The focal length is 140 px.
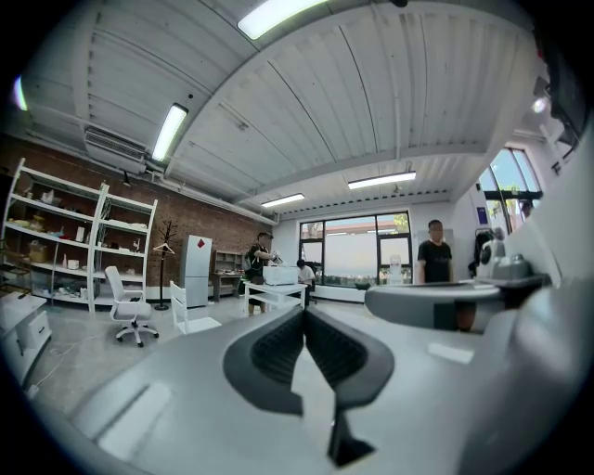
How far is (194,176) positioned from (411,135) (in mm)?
4156

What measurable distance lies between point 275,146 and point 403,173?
2.095 metres

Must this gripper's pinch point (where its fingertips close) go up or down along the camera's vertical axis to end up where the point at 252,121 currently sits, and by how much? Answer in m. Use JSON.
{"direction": "up", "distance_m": 1.582}

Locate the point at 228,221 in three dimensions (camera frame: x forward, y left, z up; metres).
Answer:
(3.746, 2.115, 0.461)

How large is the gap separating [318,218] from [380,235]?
1975mm

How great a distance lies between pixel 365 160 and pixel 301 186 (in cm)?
156.1

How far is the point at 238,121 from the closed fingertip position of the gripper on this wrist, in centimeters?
224.8

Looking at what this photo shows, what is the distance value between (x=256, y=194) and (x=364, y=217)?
10.167 feet

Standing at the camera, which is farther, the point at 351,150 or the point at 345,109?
the point at 351,150

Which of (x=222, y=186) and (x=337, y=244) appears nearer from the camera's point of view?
(x=222, y=186)

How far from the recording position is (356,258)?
3.898 metres

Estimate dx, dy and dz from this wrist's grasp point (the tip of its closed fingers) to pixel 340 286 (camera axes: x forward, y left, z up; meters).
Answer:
(3.880, -1.124, -1.417)

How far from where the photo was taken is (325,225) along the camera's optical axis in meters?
4.584

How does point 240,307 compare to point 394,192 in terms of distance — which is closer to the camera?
point 394,192

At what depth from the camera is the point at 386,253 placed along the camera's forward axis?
3.527 metres

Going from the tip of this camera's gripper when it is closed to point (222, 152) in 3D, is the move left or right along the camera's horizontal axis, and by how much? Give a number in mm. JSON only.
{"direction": "left", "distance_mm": 1377}

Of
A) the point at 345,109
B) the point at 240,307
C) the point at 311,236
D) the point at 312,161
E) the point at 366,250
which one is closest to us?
the point at 345,109

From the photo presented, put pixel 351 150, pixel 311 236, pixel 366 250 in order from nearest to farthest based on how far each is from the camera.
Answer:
pixel 351 150 → pixel 366 250 → pixel 311 236

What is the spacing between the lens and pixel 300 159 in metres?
2.259

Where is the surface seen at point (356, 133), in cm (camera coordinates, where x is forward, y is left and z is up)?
(162.9, -76.5, 146.6)

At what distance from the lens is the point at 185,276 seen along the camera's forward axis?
2.213m

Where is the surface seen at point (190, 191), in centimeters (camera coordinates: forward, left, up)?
(251.8, 244.6, 100.4)

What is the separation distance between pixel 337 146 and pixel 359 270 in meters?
3.217

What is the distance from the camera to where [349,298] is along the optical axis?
3.593 metres

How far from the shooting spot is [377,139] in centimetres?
167.8

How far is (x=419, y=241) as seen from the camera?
257.0cm

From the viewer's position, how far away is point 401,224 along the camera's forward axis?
344.0cm
